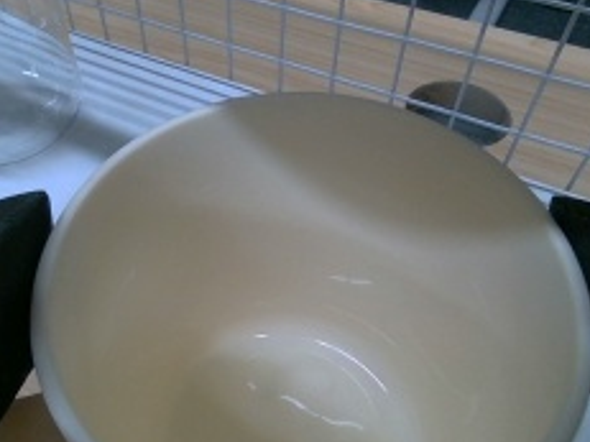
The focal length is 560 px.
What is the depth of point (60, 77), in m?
0.213
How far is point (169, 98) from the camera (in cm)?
25.1
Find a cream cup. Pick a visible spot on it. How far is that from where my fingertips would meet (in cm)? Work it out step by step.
Where the fingertips would meet: pixel (293, 234), depth ≈ 11.2 cm
Cream cup: pixel (310, 305), depth ≈ 12.5 cm
Forward = object depth − fingertip depth = 12.5 − 11.2 = 1.3 cm
Right of the fingertips ≈ 0.5 cm
Down from the fingertips ≈ 1.7 cm
Straight-line distance = √(forward² + right² + down²) = √(1.3² + 0.5² + 1.7²) = 2.2 cm
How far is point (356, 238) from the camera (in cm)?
11.6
